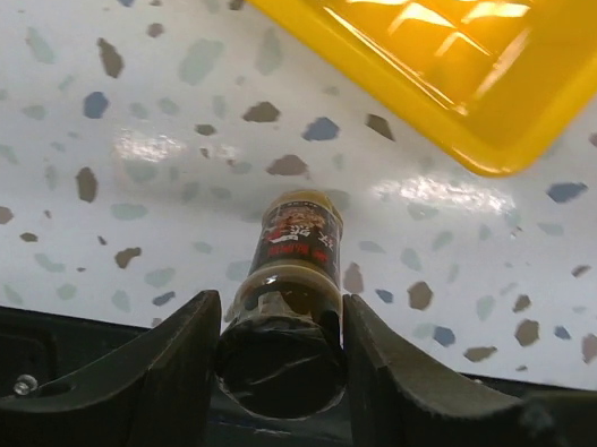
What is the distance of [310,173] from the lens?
0.241 metres

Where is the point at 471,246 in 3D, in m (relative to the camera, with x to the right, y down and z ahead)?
(0.098, 0.013, 0.248)

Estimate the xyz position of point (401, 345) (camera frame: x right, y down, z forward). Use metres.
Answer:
(0.023, 0.027, 0.096)

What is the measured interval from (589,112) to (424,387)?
210mm

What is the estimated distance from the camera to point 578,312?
0.256m

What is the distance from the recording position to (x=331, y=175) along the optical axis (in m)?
0.240

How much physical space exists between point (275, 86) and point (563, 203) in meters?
0.166

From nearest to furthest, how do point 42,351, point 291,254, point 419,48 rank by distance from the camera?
point 291,254
point 419,48
point 42,351

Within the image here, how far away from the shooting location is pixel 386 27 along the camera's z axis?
21.1cm

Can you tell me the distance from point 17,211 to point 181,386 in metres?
0.220

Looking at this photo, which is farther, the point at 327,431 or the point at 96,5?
the point at 327,431

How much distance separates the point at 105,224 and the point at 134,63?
0.305 ft

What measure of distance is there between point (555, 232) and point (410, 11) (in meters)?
0.142

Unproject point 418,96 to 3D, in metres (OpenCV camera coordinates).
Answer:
(0.045, -0.047, 0.164)

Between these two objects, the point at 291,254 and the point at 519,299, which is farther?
the point at 519,299

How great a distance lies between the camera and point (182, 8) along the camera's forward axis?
0.218 meters

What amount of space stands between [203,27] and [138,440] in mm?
200

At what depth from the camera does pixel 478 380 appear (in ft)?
0.907

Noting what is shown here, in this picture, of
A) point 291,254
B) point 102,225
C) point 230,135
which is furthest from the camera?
point 102,225

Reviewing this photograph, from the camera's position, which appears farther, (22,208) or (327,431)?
(327,431)

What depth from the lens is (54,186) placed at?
254 mm

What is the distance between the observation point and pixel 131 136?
24.1 cm

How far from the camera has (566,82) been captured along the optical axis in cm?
16.1
